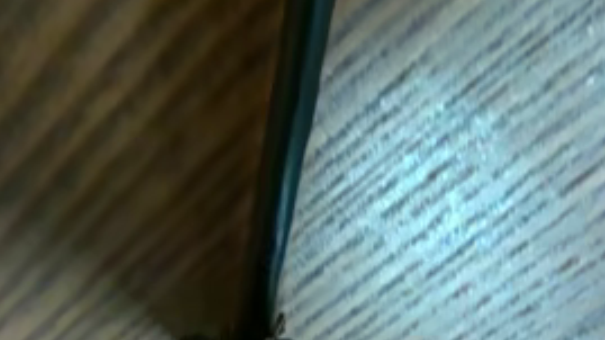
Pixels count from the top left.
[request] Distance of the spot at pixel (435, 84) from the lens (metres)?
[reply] Estimated at 0.085 m.
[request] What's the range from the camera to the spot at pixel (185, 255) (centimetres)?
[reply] Looks like 9.6 cm.
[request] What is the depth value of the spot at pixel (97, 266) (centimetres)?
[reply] Maybe 9.6 cm.
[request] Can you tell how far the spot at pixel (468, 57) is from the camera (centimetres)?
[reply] Estimated at 8.3 cm.
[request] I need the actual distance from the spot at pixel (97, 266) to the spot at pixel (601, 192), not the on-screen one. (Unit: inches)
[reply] Looks like 2.6 in.
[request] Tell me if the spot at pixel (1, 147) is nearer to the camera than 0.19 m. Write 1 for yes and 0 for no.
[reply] 1
